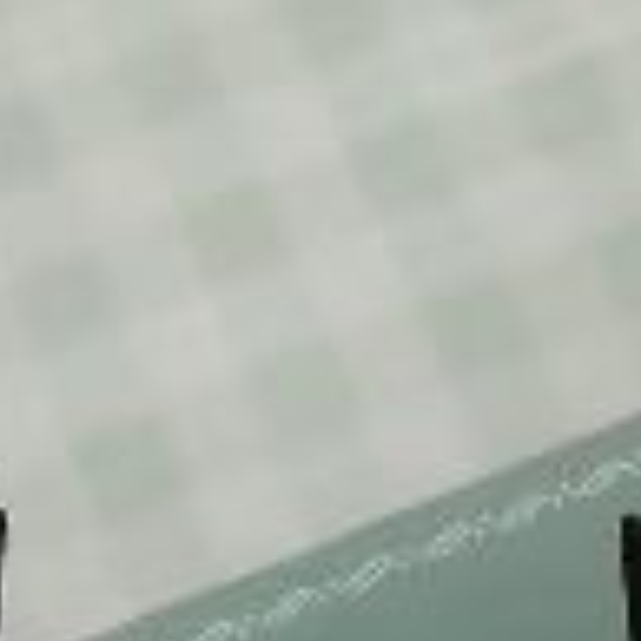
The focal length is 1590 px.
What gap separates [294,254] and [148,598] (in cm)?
15.4

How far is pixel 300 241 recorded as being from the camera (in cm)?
67.0

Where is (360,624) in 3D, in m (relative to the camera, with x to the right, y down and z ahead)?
(0.016, 0.120, 0.628)

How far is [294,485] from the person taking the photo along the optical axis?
64.3 centimetres

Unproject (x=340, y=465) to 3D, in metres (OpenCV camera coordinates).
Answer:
(0.008, 0.059, 0.645)

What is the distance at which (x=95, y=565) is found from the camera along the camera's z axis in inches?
24.99

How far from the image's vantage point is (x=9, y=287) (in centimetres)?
66.5

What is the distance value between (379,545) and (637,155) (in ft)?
0.66

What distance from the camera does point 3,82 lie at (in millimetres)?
691

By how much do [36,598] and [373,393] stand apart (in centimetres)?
15.8

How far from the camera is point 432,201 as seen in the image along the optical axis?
2.212 ft

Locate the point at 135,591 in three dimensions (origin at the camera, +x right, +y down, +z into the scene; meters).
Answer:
(-0.074, 0.108, 0.632)

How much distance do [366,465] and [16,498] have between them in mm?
142

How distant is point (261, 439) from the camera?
64.8 centimetres

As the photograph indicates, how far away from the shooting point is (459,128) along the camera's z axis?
68.3 centimetres

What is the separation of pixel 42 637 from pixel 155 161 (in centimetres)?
20.4

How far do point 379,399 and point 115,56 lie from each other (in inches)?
7.53

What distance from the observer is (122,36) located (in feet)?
2.29
